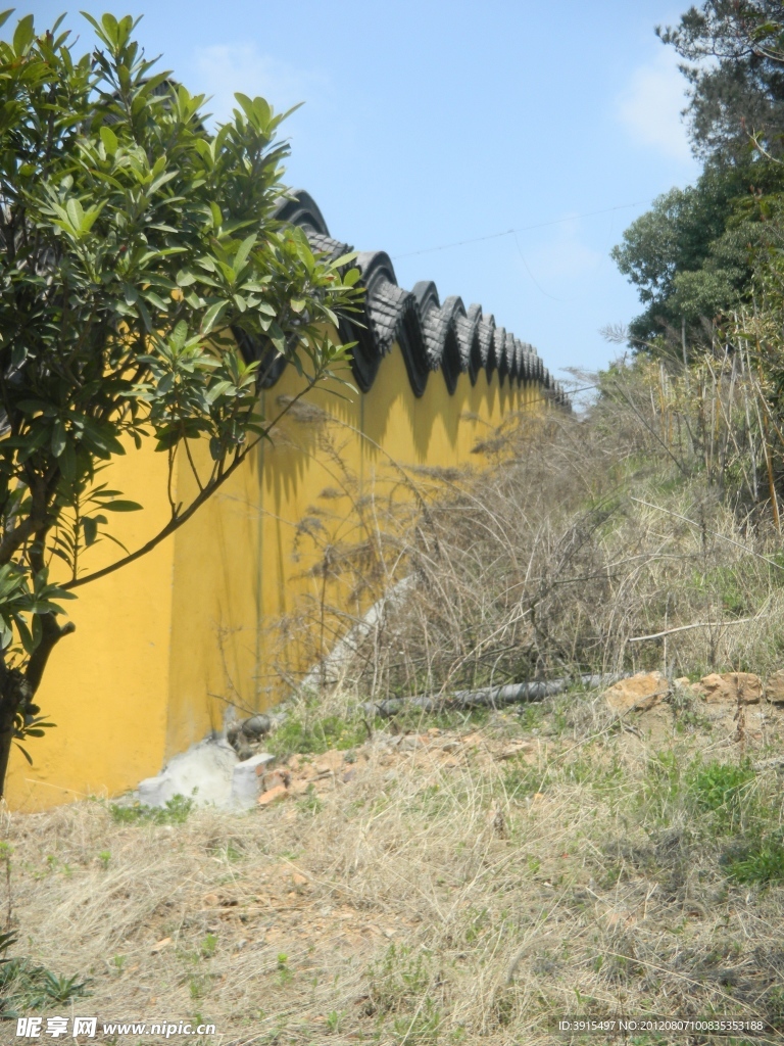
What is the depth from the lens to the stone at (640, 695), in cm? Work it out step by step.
Edges: (607, 705), (667, 681)
Real span across the line of sight ≈ 32.4 cm
Apparent span = √((667 − 607)² + (705 − 681)²) = 65 px
Focal length ≈ 1040 px
Distance = focal length × real span / apparent span = 1040 × 32.4 / 65 = 518.4 cm
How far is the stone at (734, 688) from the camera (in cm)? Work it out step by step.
Edges: (698, 688), (762, 688)
Real span across the line of sight ≈ 31.6 cm
Apparent span = 762 − 698 = 64 px
Distance = focal length × real span / apparent span = 1040 × 31.6 / 64 = 513.5 cm
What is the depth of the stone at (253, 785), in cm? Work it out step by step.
Edges: (258, 753), (239, 810)
Real span across the line of sight ≈ 29.1 cm
Apparent span = √((258 − 239)² + (810 − 753)²) = 60 px
Distance = focal length × real span / apparent span = 1040 × 29.1 / 60 = 504.4 cm
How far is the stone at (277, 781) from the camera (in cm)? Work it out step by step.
Edges: (262, 781), (290, 777)
Real span across the line of sight ≈ 14.1 cm
Apparent span = √((290 − 262)² + (781 − 777)²) = 28 px
Distance = focal length × real span / apparent span = 1040 × 14.1 / 28 = 523.7 cm
